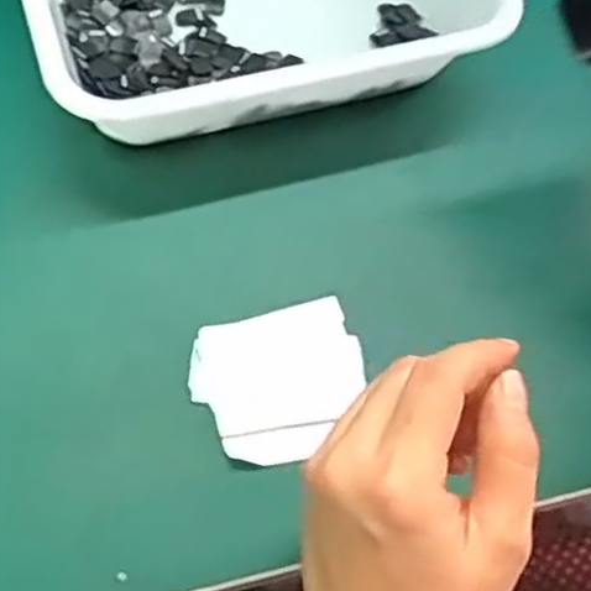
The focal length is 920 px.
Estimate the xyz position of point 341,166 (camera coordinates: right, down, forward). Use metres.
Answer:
(0.025, -0.070, 0.494)

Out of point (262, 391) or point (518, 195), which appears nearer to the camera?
point (262, 391)

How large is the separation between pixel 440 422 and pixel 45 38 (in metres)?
0.262

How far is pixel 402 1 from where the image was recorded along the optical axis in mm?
541

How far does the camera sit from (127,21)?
0.506 meters

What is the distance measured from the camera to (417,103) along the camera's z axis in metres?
0.516

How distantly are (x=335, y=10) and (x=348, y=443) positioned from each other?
318mm

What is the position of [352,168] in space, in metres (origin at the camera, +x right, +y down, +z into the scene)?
(0.030, -0.068, 0.494)

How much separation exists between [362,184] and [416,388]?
0.199m

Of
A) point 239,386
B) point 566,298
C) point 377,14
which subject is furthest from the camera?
point 377,14

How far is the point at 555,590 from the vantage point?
0.531m

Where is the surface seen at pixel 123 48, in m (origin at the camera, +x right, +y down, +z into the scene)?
(-0.097, -0.139, 0.500)

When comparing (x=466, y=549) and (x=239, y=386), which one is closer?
(x=466, y=549)

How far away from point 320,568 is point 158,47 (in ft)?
0.984

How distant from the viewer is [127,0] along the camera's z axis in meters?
0.510

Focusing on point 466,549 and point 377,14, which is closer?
point 466,549

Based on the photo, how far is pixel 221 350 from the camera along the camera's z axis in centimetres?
43.2

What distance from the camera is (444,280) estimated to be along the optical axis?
19.04 inches

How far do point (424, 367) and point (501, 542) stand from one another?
59 mm

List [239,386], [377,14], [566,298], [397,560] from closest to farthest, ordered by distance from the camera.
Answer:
[397,560]
[239,386]
[566,298]
[377,14]

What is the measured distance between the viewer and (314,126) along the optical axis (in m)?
0.502

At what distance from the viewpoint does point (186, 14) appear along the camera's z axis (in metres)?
0.518

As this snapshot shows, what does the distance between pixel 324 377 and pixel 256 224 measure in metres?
0.089
